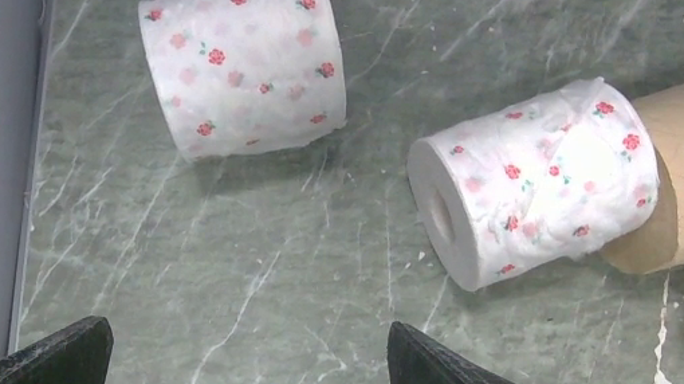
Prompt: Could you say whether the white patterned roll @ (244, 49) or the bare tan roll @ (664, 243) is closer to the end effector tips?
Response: The white patterned roll

